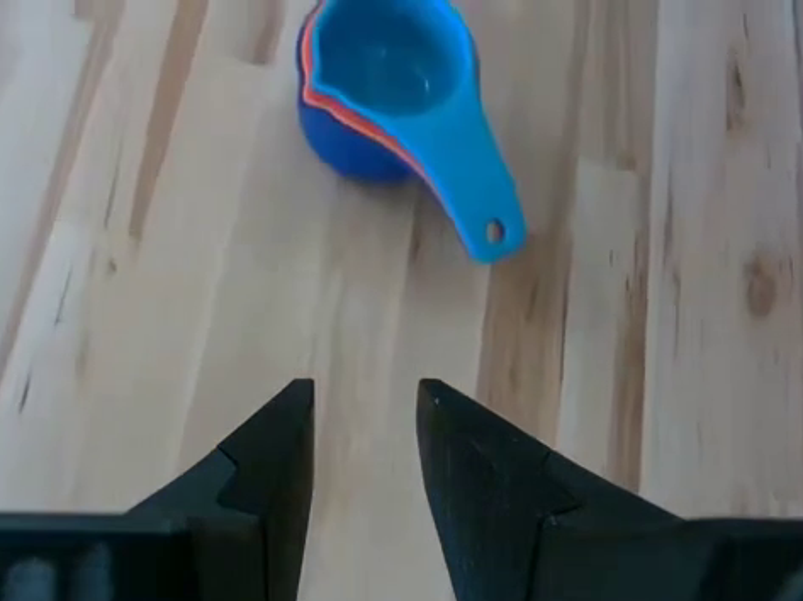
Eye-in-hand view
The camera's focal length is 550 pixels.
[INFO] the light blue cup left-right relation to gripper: Right.
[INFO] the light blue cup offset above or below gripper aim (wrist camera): Up by 86 mm.
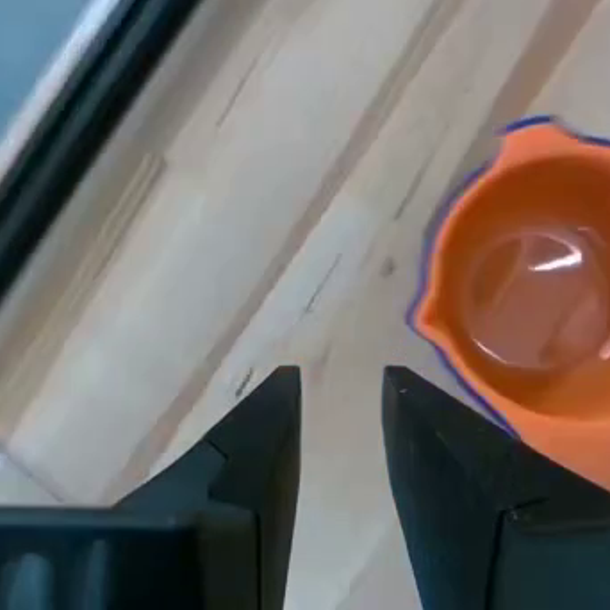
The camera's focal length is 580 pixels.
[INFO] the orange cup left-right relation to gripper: Right.
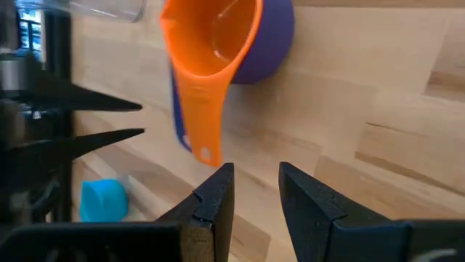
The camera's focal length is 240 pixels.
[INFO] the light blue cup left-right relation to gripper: Left.
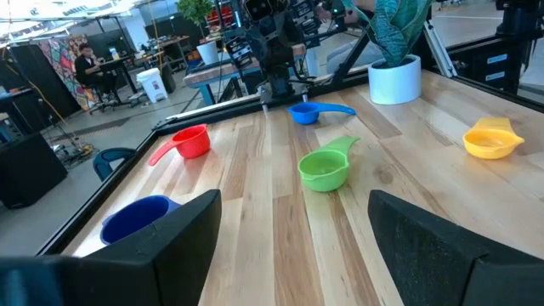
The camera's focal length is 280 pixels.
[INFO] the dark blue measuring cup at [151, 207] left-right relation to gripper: Left.
